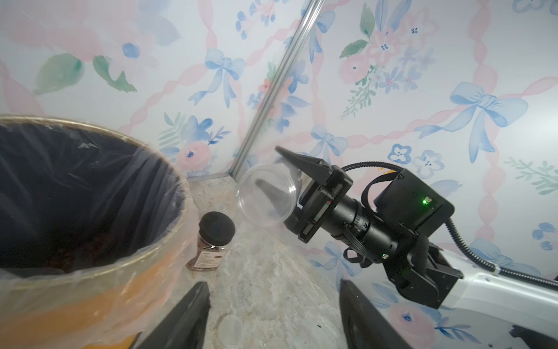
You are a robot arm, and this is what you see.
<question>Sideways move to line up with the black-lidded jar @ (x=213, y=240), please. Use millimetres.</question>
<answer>left: 135 millimetres</answer>
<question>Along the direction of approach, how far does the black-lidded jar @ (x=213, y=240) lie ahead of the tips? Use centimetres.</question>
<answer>around 26.0 centimetres</answer>
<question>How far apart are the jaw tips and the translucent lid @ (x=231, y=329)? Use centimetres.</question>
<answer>around 42.1 centimetres</answer>
